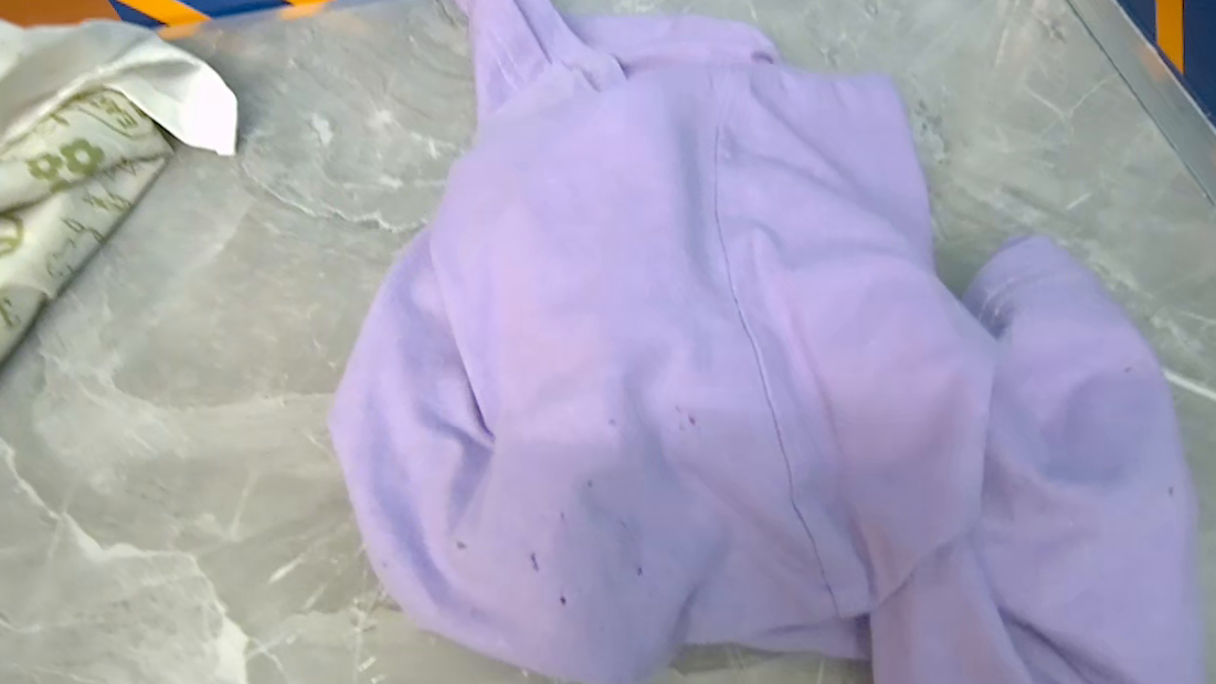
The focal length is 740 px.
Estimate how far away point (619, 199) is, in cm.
22.2
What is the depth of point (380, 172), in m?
0.355
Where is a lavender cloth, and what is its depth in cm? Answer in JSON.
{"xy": [708, 355], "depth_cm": 20.6}
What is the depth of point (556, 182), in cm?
22.8
